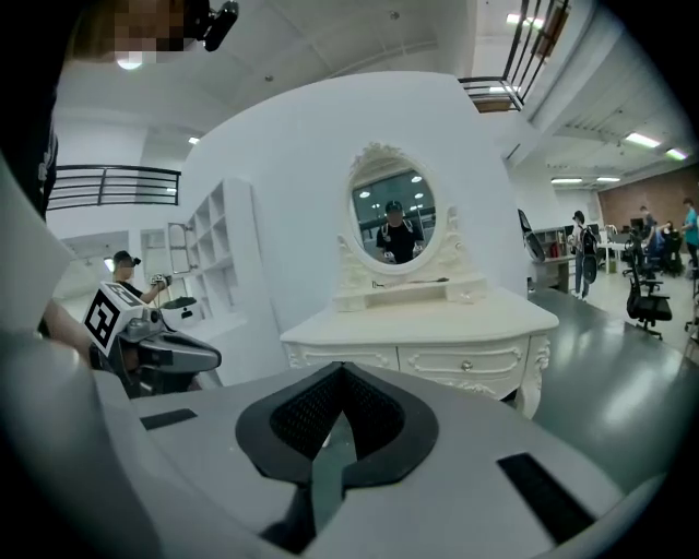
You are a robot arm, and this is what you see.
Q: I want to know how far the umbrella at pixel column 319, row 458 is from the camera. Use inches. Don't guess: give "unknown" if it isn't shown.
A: unknown
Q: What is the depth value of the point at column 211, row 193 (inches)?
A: 41.2 inches
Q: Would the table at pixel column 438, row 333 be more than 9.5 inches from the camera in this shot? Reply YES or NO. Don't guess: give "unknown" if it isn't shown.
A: YES
